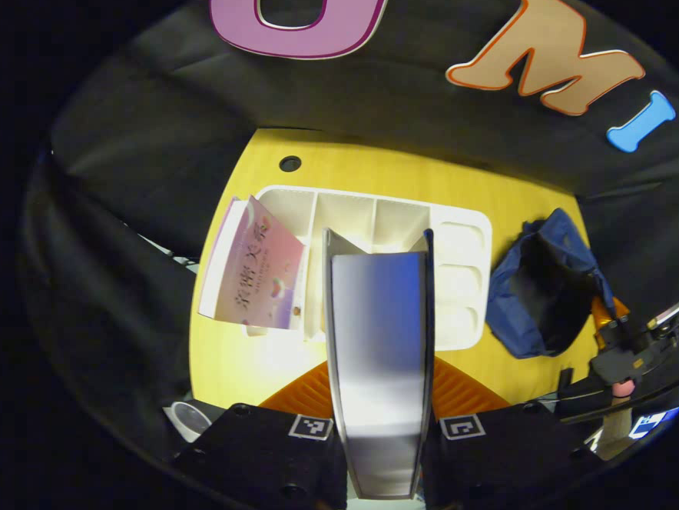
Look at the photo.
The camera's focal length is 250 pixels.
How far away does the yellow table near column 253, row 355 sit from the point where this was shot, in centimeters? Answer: Roughly 44.3cm
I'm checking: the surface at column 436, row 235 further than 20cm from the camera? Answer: Yes
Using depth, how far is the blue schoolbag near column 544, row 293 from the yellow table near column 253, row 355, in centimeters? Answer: Roughly 67.9cm
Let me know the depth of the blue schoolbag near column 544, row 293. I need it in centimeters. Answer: Roughly 43.2cm
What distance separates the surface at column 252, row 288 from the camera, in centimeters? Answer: Roughly 28.4cm
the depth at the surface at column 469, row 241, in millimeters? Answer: Roughly 339mm
